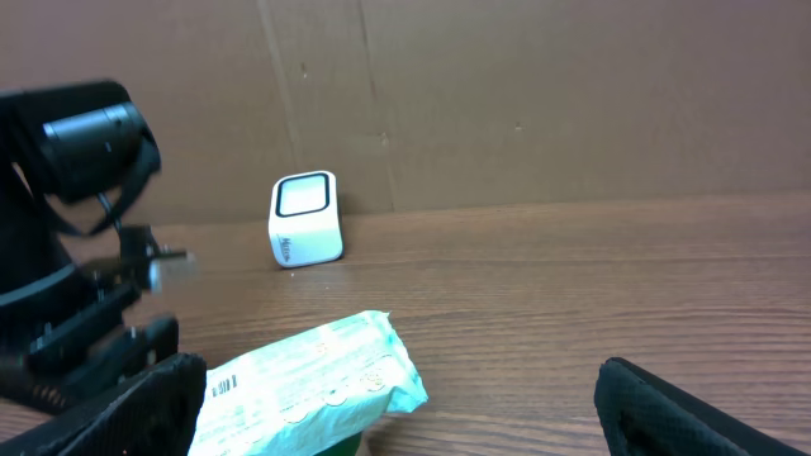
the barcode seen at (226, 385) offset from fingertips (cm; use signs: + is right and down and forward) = -9.1, 9.1, 8.5
